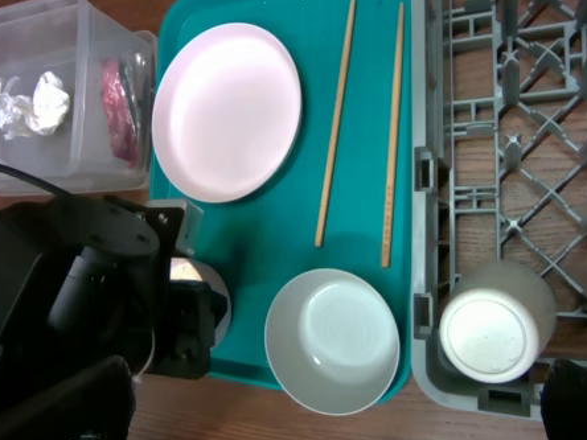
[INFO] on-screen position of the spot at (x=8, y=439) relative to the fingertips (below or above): Below.
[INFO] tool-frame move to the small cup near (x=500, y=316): Right by 9.1 cm / down by 7.5 cm / forward by 12.5 cm.
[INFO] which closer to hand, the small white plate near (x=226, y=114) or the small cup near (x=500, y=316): The small cup.
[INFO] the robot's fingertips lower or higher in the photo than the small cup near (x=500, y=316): Lower.
